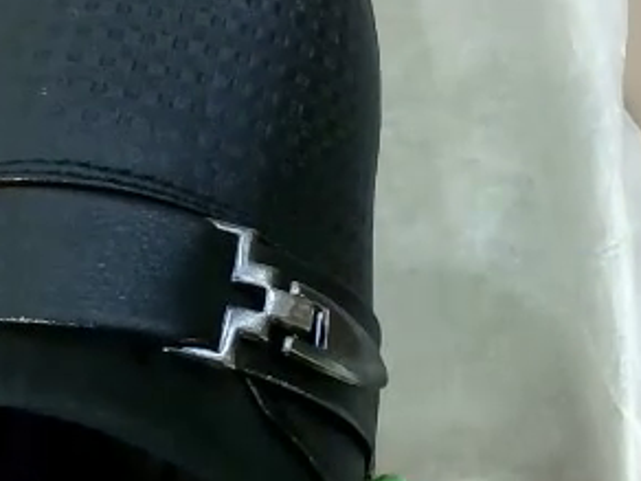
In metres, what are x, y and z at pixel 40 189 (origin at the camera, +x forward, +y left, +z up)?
(0.103, 0.038, 0.007)

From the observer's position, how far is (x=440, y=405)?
12.58 inches

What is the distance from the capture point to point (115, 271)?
3.93 inches

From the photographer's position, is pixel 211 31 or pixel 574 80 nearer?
pixel 211 31

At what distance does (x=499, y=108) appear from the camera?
30.1 cm

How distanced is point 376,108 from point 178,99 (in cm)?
4.7

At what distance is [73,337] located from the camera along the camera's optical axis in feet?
0.319

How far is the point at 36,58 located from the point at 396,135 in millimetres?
210

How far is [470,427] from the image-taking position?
31.0 centimetres

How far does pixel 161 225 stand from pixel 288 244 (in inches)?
0.83

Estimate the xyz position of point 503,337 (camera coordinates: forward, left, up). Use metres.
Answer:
(0.310, -0.072, -0.038)

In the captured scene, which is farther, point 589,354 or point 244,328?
point 589,354

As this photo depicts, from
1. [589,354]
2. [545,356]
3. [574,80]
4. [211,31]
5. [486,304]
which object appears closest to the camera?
[211,31]

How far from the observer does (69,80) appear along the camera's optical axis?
0.361 feet

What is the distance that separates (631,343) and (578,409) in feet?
0.215

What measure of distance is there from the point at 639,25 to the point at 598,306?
146 millimetres

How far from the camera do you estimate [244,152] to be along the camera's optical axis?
11.6 cm

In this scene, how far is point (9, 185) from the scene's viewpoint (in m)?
0.104

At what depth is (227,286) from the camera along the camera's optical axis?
10.6 centimetres

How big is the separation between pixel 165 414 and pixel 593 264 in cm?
13.5

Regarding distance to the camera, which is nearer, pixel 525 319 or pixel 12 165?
pixel 12 165

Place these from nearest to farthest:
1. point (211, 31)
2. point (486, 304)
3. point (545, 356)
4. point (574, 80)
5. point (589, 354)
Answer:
1. point (211, 31)
2. point (574, 80)
3. point (589, 354)
4. point (545, 356)
5. point (486, 304)

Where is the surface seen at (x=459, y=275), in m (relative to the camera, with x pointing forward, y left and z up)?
(0.318, -0.056, -0.014)
